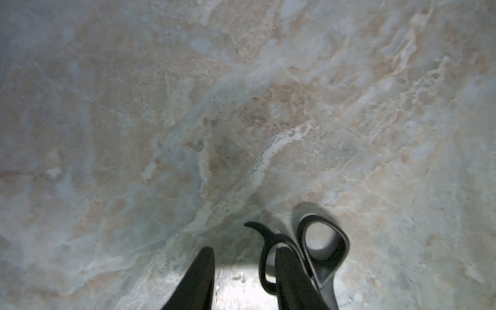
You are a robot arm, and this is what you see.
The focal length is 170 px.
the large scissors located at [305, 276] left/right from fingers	2.5 cm right
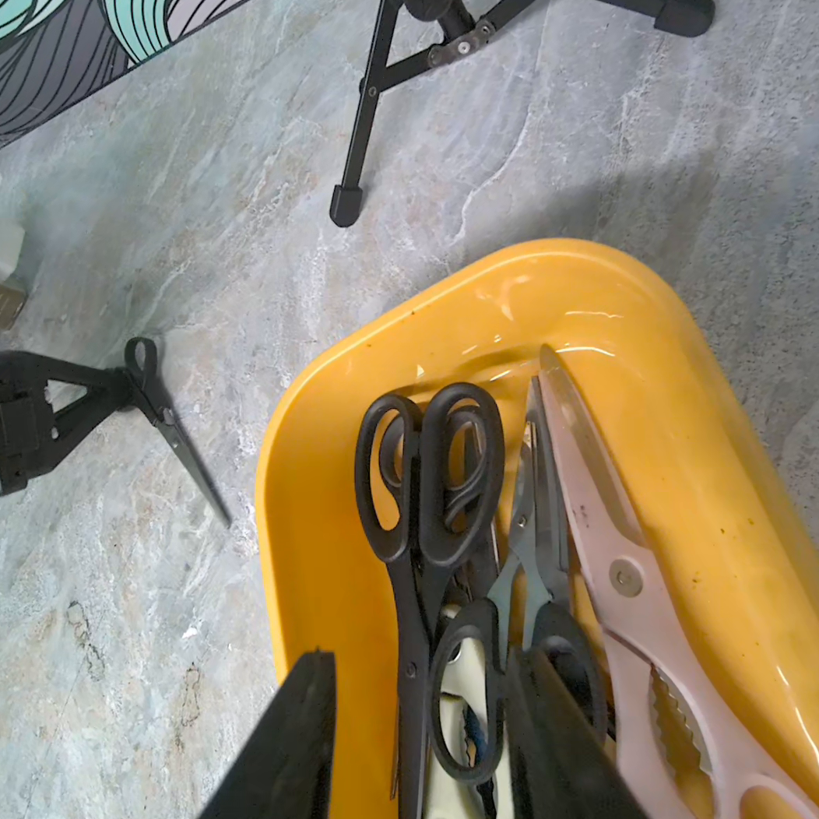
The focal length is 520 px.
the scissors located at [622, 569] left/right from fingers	7.2 cm right
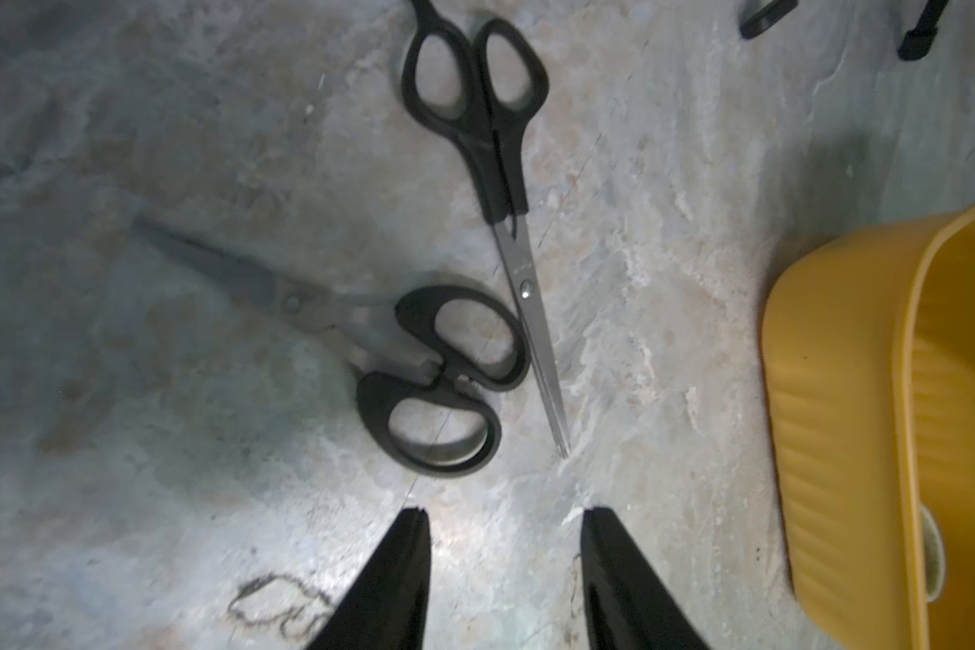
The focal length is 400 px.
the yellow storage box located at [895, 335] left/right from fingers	16.3 cm right
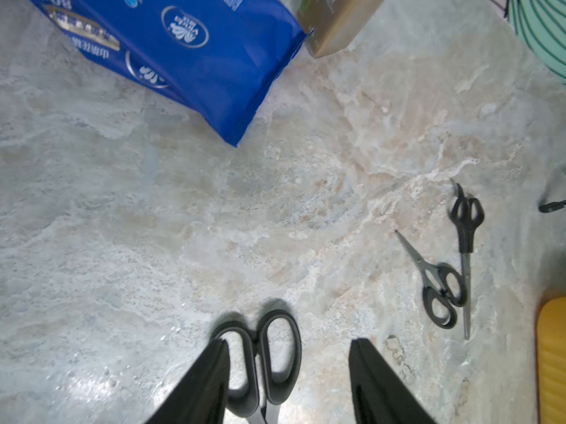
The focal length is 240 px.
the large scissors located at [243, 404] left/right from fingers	3.5 cm left
